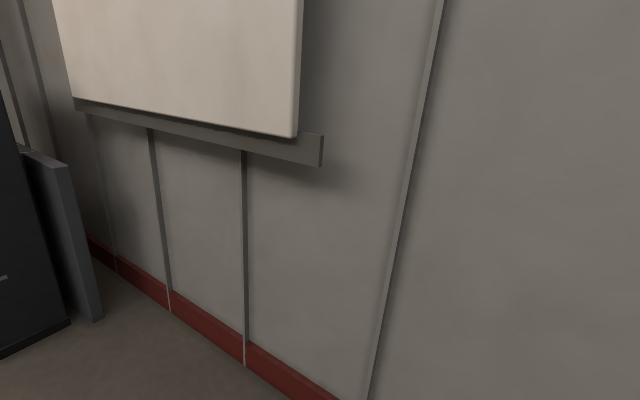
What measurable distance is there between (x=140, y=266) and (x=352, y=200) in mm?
1729

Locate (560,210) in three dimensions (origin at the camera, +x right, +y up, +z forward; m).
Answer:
(0.549, -0.024, 0.665)

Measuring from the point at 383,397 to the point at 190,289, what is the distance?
1171mm

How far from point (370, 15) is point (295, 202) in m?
0.629

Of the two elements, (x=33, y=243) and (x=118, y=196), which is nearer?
(x=33, y=243)

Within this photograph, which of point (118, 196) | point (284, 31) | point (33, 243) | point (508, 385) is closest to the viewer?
point (284, 31)

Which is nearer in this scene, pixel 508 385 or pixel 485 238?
pixel 485 238

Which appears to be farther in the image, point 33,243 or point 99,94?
point 33,243

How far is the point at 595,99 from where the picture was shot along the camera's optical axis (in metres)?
0.587

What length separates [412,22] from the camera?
28.47 inches

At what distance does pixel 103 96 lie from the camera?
1313 mm

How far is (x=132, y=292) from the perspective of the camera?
6.511 feet

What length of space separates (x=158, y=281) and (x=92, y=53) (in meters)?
1.307

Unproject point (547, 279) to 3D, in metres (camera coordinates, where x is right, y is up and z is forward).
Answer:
(0.558, -0.195, 0.715)

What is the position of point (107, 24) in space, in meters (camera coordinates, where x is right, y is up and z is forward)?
(-0.836, 0.690, 1.147)

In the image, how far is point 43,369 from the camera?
1434mm

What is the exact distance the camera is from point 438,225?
823mm

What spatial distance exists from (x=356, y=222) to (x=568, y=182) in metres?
0.547

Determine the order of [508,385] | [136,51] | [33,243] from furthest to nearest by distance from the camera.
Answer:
[33,243] > [136,51] > [508,385]

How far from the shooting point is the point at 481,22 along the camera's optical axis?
0.651 m

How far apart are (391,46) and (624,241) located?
68.8 cm

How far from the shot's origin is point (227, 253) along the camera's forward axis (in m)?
1.399

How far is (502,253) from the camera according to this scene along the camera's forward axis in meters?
0.754
